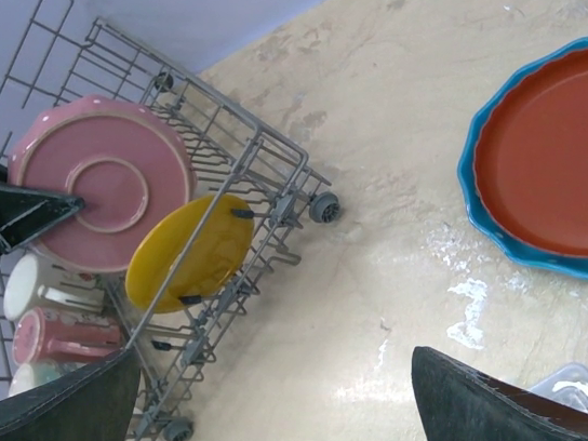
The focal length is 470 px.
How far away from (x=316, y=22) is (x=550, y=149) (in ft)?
1.23

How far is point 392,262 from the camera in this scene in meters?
0.47

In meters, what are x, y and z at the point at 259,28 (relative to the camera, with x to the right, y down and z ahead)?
(-0.052, -0.289, 0.715)

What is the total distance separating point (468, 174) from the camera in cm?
41.8

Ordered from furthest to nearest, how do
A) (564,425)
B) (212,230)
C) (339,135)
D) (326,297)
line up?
(339,135), (326,297), (212,230), (564,425)

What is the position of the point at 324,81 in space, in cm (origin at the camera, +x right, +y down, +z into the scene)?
(3.8, -17.6, 60.3)

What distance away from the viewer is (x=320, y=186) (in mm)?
557

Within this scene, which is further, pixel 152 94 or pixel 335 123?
pixel 152 94

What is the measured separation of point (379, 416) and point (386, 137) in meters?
0.28

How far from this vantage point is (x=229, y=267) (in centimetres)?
48.6

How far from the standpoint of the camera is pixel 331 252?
51.9 centimetres

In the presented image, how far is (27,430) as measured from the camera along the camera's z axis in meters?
0.08

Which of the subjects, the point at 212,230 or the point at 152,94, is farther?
the point at 152,94

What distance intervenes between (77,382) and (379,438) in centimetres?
38.5

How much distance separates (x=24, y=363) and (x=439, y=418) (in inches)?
22.28

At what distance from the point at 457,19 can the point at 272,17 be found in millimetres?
294

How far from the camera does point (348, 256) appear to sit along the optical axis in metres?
0.50

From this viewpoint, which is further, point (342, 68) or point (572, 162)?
point (342, 68)

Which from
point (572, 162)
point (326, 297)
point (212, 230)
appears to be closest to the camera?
point (572, 162)

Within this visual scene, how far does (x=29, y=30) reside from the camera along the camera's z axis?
2.364ft

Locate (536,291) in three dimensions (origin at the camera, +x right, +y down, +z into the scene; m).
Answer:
(0.194, 0.057, 0.379)

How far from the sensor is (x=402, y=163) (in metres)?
0.49

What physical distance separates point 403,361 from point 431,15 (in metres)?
0.37
